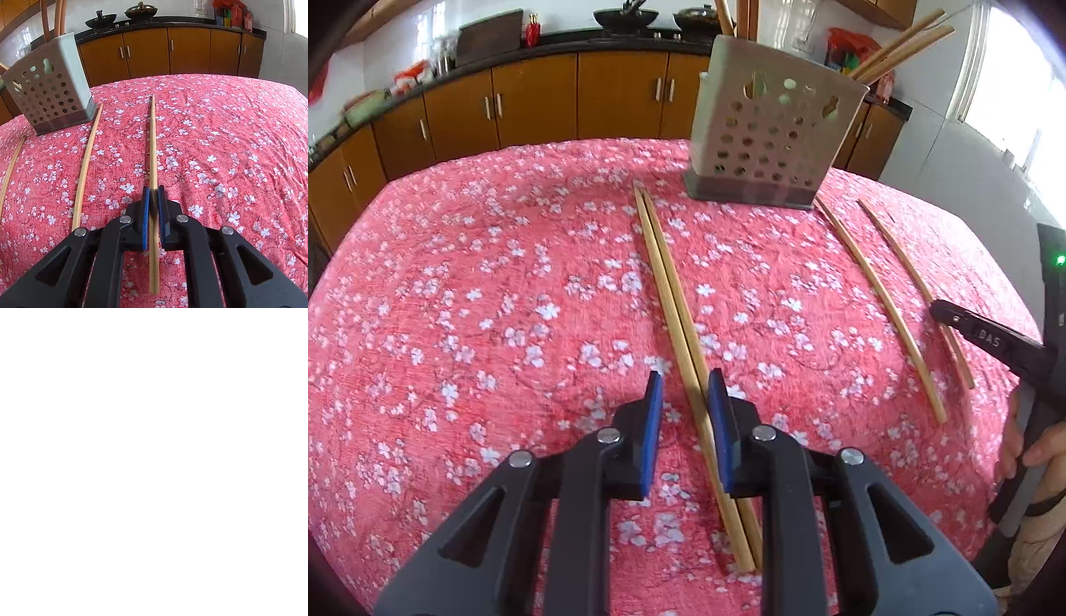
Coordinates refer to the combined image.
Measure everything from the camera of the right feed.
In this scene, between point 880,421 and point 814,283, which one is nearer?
point 880,421

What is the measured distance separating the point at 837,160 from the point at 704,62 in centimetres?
99.5

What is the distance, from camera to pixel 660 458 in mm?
112

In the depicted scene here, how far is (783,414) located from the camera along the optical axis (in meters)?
0.131

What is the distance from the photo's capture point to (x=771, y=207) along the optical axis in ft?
0.829

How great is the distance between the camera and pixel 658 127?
3.752 feet

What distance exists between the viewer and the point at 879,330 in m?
0.176

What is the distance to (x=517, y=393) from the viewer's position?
11.7 cm

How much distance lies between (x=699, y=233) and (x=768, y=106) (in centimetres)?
11.4

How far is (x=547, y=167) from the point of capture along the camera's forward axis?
0.250 meters

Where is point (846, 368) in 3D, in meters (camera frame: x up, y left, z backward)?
(-0.036, -0.095, -0.152)

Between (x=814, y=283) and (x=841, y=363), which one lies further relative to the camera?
(x=814, y=283)

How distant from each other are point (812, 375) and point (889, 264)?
17.8 centimetres

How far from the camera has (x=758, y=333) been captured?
160 millimetres

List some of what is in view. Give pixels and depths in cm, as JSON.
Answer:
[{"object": "perforated metal utensil holder", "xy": [772, 127], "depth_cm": 18.9}, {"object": "table", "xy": [450, 308], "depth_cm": 13.6}]

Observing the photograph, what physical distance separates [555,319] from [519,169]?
0.208m

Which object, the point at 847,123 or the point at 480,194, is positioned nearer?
the point at 847,123

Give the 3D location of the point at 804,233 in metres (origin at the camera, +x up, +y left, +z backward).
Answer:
(0.066, -0.103, -0.233)
